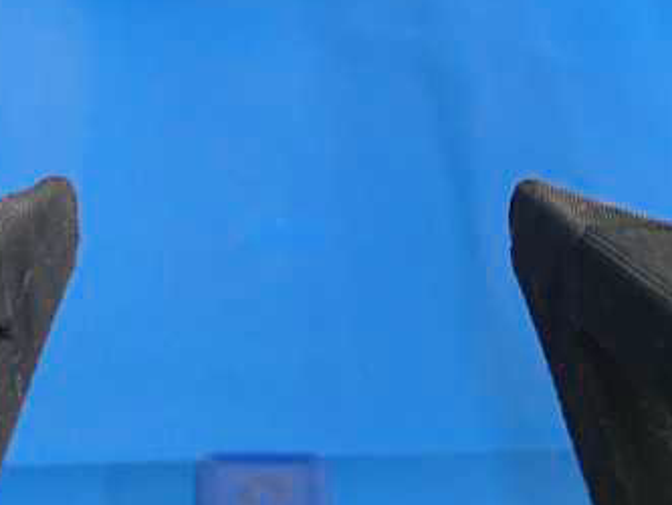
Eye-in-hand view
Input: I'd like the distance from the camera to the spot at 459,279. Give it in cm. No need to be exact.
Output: around 48 cm
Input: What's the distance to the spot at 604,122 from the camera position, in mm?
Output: around 545 mm
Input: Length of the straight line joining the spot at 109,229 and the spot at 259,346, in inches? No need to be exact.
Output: around 3 in
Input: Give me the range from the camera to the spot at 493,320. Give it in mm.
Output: around 474 mm
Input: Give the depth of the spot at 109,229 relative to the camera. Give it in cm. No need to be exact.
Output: around 48 cm
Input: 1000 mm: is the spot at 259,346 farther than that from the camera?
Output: no
